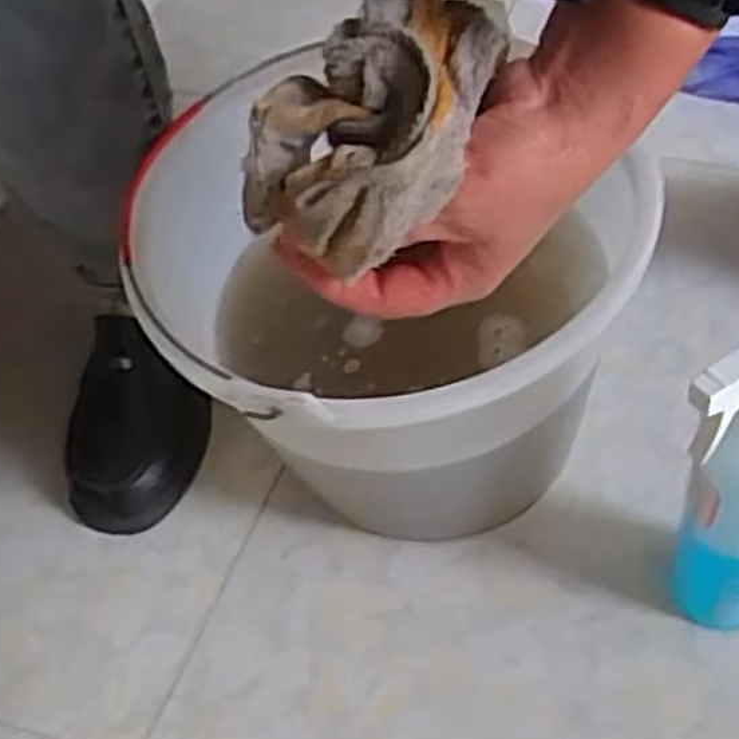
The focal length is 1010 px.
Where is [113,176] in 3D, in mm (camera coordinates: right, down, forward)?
(-144, -107, 630)

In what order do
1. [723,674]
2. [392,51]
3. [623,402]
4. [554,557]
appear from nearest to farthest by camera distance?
[392,51], [723,674], [554,557], [623,402]

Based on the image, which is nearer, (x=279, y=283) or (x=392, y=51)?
(x=392, y=51)

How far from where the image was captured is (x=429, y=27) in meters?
0.397

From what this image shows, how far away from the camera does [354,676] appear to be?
0.605 m

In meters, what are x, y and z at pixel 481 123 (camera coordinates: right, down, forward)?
(0.043, -0.089, 0.388)

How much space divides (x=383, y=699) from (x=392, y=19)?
15.03 inches

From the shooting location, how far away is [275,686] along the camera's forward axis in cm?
61.3

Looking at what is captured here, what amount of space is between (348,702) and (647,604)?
0.638ft

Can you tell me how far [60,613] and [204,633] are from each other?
0.104 meters

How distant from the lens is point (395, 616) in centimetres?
62.1

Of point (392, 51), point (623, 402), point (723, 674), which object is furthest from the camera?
point (623, 402)

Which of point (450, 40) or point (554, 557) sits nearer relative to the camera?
point (450, 40)

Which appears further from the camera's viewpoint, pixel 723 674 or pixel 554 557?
pixel 554 557

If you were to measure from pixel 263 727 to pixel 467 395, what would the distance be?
264mm

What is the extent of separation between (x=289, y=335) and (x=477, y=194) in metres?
0.265

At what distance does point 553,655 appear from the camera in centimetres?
59.7

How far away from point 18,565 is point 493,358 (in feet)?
1.197

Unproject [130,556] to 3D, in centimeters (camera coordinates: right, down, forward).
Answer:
(-15.9, 12.8, 69.5)

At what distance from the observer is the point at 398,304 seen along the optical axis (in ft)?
1.403

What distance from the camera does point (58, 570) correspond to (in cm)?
70.2

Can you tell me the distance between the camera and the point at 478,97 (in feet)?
1.300

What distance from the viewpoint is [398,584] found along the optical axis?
649mm
